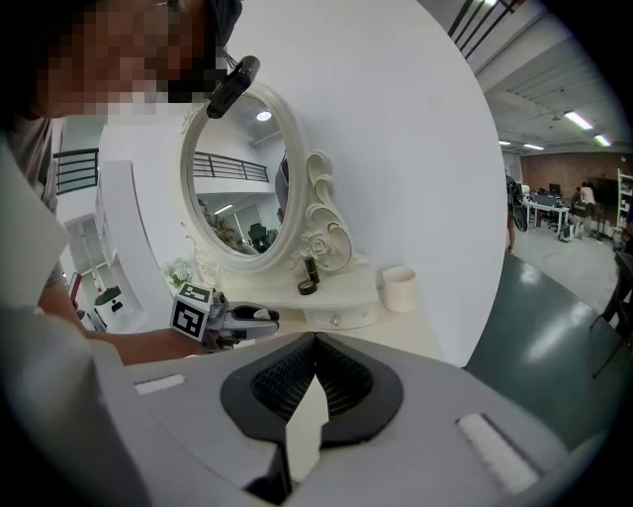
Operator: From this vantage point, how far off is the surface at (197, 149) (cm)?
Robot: Approx. 43.9 centimetres.
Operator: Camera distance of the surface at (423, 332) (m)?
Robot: Approx. 0.266 metres.
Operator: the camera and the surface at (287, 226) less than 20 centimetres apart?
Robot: No.
